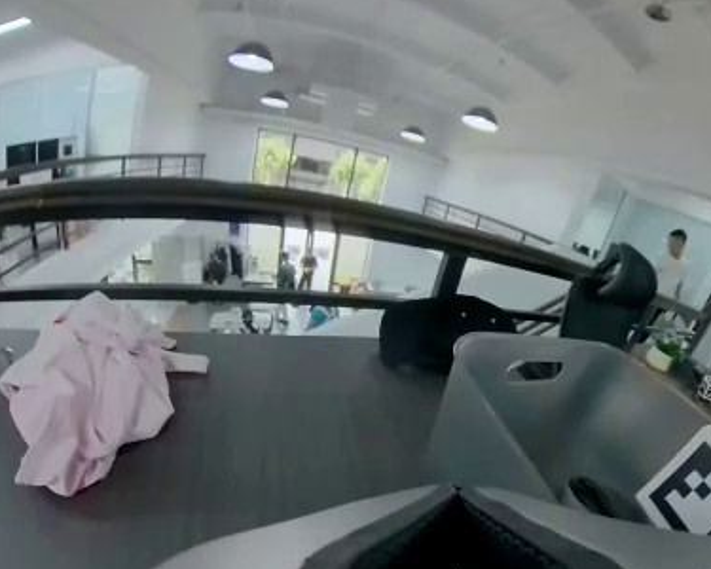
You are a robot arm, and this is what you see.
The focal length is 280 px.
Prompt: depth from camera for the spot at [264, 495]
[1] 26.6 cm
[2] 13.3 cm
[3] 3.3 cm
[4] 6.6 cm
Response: [1]

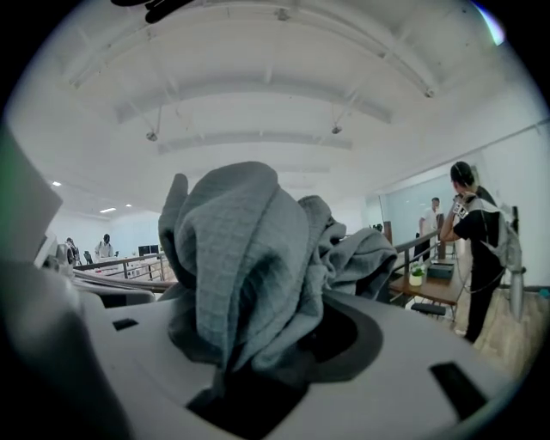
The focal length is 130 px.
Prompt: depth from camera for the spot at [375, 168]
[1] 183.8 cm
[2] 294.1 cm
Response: [2]

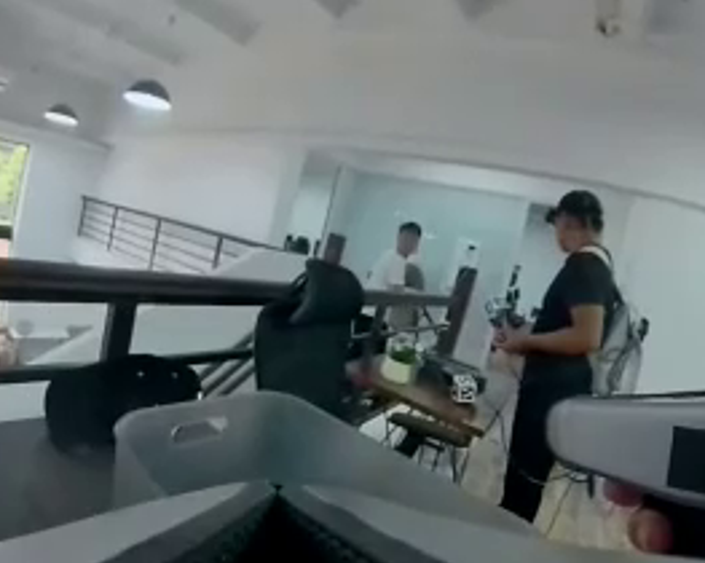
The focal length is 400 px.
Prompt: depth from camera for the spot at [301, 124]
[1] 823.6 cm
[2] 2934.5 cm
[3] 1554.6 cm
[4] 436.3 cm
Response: [4]

